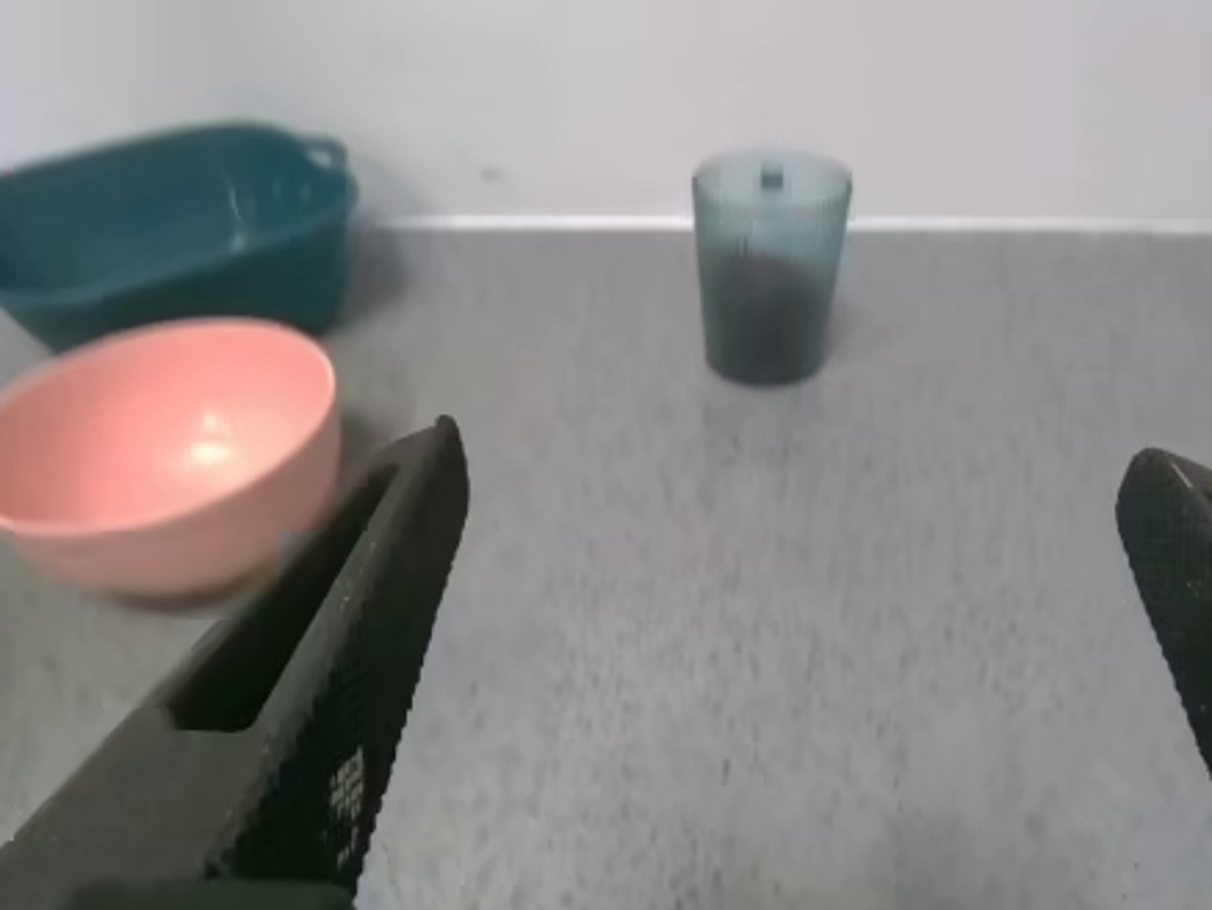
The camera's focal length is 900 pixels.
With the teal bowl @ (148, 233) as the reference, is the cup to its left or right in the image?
Right
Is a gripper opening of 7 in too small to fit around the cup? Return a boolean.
False
